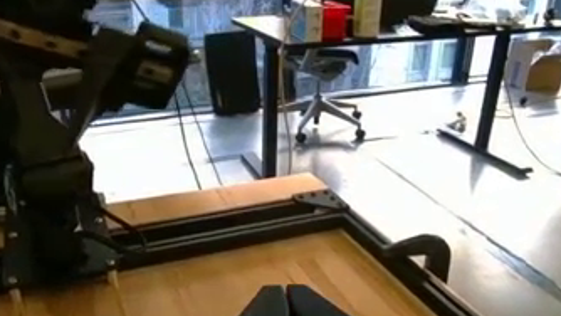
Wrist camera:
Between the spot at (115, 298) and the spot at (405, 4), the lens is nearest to the spot at (115, 298).
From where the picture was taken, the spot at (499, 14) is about 2.84 metres away.
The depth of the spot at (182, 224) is 0.70 metres.
